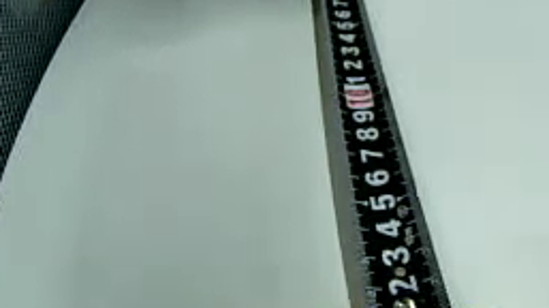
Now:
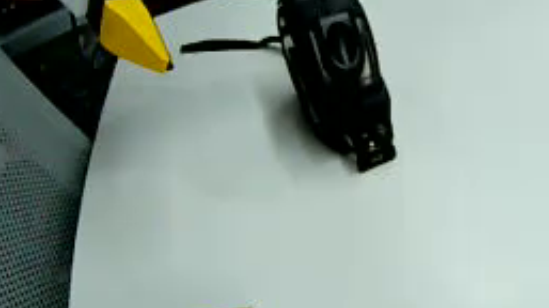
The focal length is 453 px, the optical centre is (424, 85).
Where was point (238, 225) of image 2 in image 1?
[203, 28]
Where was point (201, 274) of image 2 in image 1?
[156, 62]
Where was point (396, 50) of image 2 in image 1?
out of view
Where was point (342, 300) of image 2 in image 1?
[259, 97]
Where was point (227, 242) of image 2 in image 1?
[188, 40]
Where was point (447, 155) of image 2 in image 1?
[410, 1]
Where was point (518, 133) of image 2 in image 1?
out of view
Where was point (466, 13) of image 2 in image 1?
out of view
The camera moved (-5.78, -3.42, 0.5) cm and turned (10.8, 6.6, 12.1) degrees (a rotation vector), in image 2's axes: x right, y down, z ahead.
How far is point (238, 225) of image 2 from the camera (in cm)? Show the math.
In image 1: (203, 28)
Lens distortion: too large to triangulate
Depth by eye: about 22.4 cm
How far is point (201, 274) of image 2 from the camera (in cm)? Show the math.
In image 1: (156, 62)
Lens distortion: too large to triangulate
Depth by eye: about 19.4 cm
